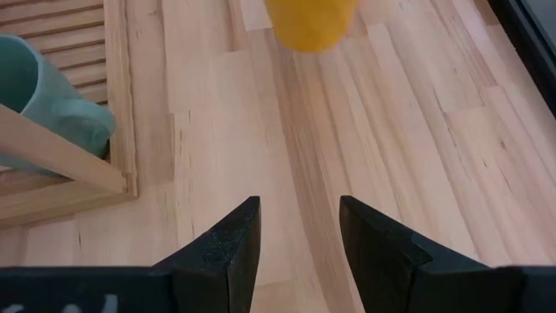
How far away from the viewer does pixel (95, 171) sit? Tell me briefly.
The depth is 209 mm.

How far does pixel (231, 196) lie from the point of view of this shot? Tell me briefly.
Roughly 261 mm from the viewpoint.

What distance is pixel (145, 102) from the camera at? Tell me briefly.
295 mm or so.

